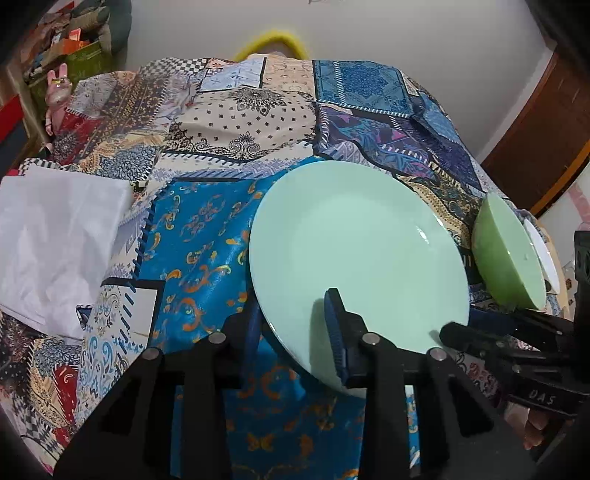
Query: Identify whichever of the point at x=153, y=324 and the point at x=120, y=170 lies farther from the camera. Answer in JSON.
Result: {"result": "point at x=120, y=170"}
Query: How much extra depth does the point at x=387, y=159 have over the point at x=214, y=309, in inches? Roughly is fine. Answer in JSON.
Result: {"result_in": 6}
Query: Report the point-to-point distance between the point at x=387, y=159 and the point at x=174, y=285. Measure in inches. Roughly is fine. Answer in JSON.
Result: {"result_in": 10}
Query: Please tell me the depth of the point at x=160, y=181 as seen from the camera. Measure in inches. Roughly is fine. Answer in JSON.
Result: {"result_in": 9}
